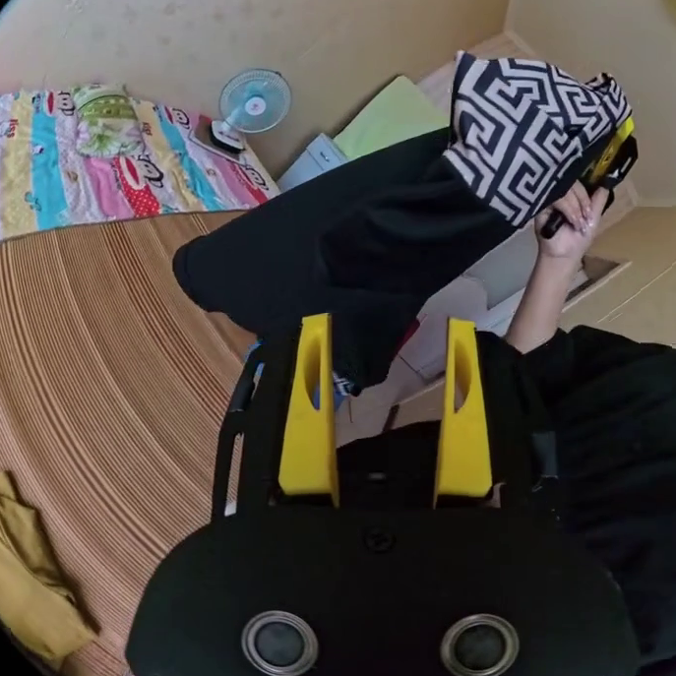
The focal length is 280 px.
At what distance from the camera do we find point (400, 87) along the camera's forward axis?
1632 mm

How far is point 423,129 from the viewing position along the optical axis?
169.6cm

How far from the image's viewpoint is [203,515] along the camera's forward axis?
35.4 centimetres

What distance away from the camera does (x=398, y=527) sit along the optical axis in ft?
0.16

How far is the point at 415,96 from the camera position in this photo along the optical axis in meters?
1.62
